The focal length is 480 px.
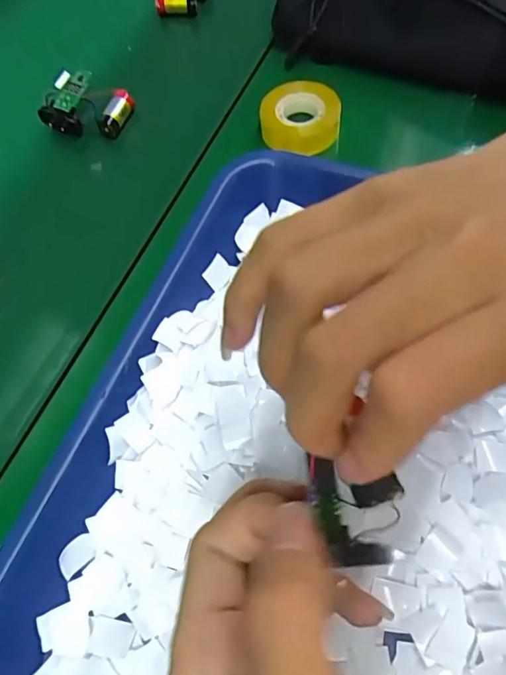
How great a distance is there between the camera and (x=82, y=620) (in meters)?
0.225

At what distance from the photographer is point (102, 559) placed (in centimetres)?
23.5

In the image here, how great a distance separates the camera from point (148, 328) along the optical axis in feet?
0.856

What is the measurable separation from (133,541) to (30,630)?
0.055 meters

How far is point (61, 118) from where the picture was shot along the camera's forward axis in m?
0.371

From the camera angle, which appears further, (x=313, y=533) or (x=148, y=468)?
(x=148, y=468)

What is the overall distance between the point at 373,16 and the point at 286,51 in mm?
73

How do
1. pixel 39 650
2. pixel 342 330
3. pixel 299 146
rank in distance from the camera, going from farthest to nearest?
pixel 299 146, pixel 39 650, pixel 342 330

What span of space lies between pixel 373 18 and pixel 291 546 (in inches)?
15.10

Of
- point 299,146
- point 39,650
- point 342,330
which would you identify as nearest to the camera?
point 342,330

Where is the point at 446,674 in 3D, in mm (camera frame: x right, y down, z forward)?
(81, 140, 202)

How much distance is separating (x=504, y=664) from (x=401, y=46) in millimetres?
390

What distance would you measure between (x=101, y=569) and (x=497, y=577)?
7.10 inches

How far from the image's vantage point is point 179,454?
245 millimetres

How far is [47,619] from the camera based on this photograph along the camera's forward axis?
0.226 metres

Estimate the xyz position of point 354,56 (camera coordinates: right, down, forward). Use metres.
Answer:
(0.080, -0.220, 0.379)

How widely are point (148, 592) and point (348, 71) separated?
1.298 feet

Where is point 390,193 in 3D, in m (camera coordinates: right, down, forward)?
(0.041, -0.043, 0.143)

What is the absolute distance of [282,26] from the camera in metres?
0.395

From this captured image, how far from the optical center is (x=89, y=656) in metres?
0.215

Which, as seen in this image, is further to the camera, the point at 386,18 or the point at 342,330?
the point at 386,18

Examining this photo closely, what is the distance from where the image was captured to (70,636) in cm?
22.2

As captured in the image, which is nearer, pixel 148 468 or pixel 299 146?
pixel 148 468
